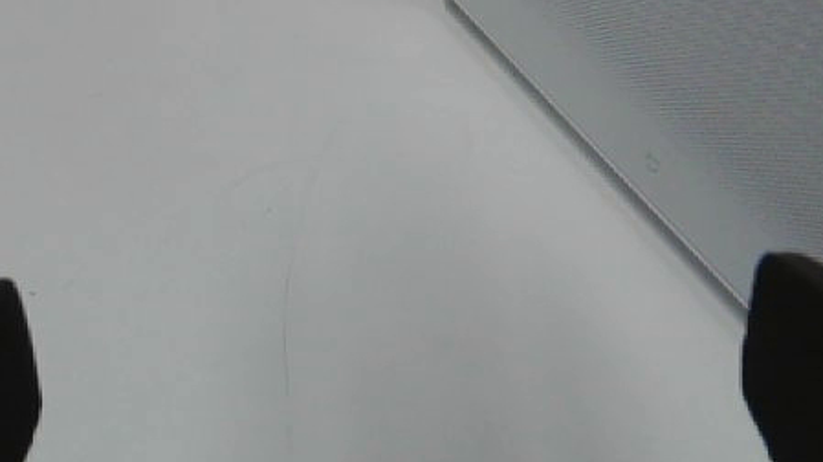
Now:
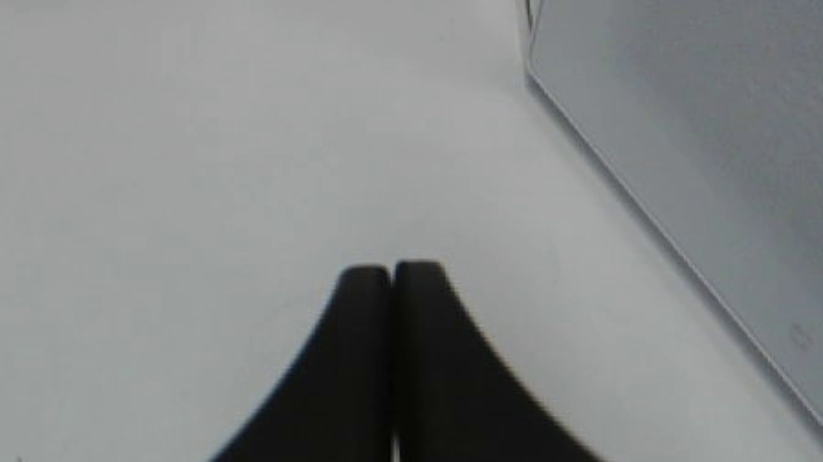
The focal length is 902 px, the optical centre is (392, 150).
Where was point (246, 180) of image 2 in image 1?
[211, 87]
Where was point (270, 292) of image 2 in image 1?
[234, 168]
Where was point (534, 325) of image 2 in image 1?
[450, 182]
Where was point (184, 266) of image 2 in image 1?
[162, 153]
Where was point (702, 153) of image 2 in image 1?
[575, 31]
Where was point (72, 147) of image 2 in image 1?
[61, 68]
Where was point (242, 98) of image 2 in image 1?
[204, 25]
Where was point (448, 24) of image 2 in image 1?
out of view
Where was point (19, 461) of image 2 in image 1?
[35, 295]
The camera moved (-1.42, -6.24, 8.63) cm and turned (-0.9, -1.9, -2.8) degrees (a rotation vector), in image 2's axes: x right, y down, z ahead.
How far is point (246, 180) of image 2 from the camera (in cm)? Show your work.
Match in image 1: (211, 87)
Lens distortion: small
Without the rotation = (211, 87) rotated by (0.9, 1.9, 2.8) degrees = (245, 65)
Parallax in y = 65 − 180 = -115 px
Pixels from centre = 65 − 150 = -85 px
Depth = (focal length × move down − pixels from centre × move ahead) ÷ parallax = (902 × (-6.24) − (-85) × 8.63) ÷ (-115) = (-5628.48 − (-733.55)) ÷ (-115) = -4894.93 ÷ (-115) = 42.6 cm
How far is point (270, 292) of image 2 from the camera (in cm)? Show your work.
Match in image 1: (234, 168)
Lens distortion: small
Without the rotation = (234, 168) rotated by (0.9, 1.9, 2.8) degrees = (264, 147)
Parallax in y = 147 − 292 = -145 px
Pixels from centre = 147 − 150 = -3 px
Depth = (focal length × move down − pixels from centre × move ahead) ÷ parallax = (902 × (-6.24) − (-3) × 8.63) ÷ (-145) = (-5628.48 − (-25.89)) ÷ (-145) = -5602.59 ÷ (-145) = 38.6 cm
